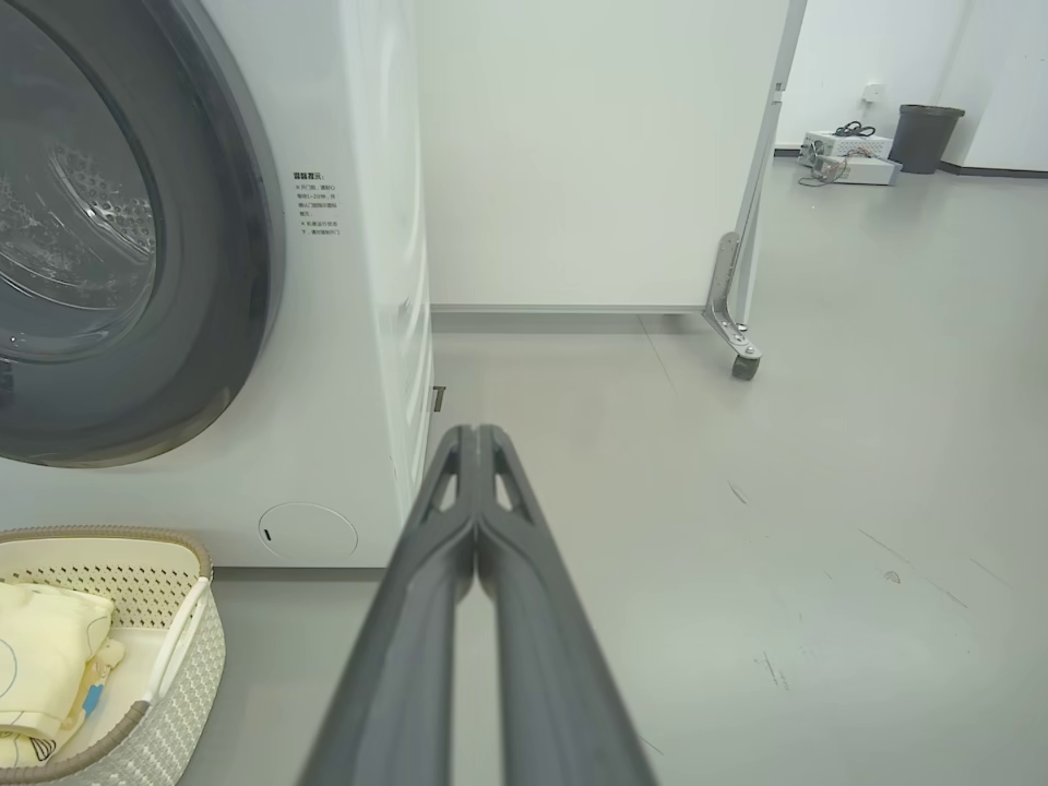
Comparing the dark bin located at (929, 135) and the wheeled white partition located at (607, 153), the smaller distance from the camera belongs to the wheeled white partition.
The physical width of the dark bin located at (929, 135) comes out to 22 cm.
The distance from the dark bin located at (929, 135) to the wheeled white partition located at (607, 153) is 237 cm.
